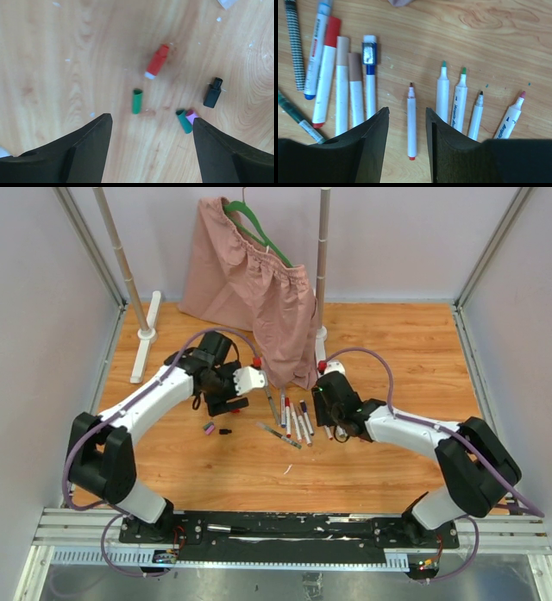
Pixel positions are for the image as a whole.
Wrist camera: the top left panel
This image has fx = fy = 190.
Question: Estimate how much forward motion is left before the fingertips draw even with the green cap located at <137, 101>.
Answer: 64 mm

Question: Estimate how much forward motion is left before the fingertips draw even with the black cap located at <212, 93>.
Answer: 53 mm

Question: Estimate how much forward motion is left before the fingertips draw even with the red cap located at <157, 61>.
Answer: 76 mm

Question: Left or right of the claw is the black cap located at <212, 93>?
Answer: right

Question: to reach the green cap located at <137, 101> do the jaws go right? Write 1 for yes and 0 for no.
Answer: 0

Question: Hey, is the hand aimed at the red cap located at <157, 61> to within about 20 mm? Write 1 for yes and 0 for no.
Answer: 1

